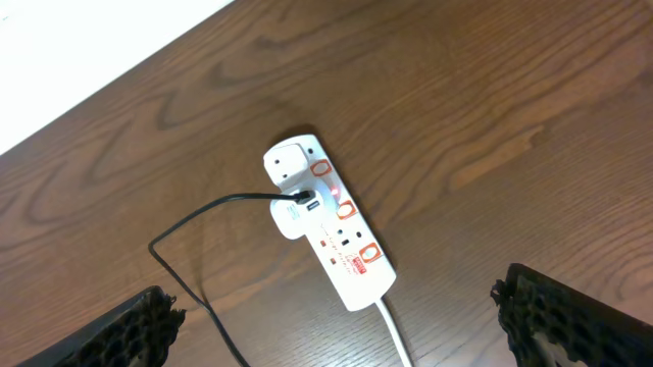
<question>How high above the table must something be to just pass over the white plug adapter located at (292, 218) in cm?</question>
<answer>6.1 cm.</answer>
